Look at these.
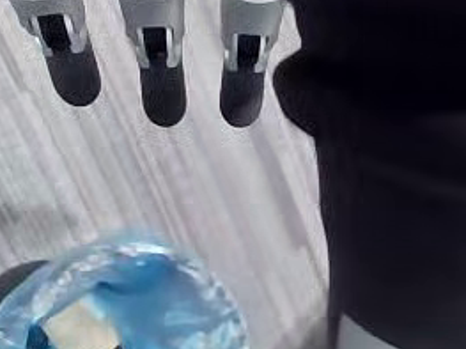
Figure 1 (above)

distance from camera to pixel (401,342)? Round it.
6 centimetres
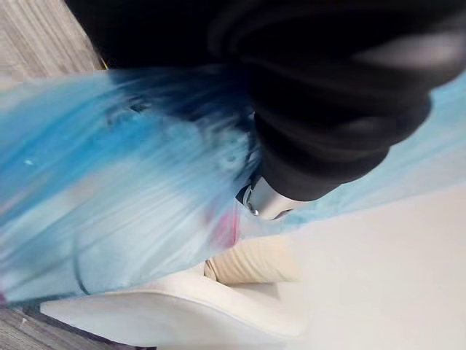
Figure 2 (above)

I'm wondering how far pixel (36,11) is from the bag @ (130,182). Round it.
119 centimetres
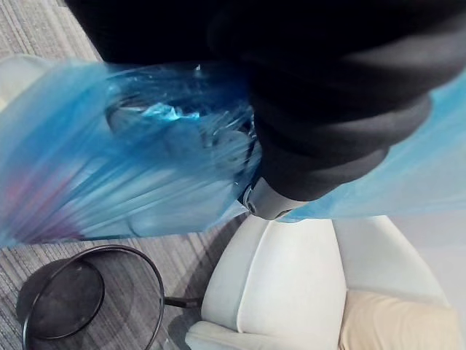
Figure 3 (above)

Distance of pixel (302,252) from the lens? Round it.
67 centimetres
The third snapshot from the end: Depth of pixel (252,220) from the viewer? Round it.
79 centimetres
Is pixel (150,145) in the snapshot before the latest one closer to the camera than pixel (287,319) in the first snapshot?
yes
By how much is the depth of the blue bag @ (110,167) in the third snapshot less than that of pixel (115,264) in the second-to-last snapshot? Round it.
4 centimetres
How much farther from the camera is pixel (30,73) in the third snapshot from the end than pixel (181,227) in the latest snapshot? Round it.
50 centimetres
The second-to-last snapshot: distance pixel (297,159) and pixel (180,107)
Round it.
6 centimetres
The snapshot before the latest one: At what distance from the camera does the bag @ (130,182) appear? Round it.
12 centimetres
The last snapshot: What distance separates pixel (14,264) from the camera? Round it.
48 centimetres
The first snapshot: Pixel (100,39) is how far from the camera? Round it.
68 centimetres
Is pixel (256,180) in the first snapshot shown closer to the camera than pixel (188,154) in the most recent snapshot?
no
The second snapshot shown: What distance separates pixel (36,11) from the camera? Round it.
81 centimetres
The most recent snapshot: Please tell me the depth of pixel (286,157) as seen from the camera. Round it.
7 centimetres
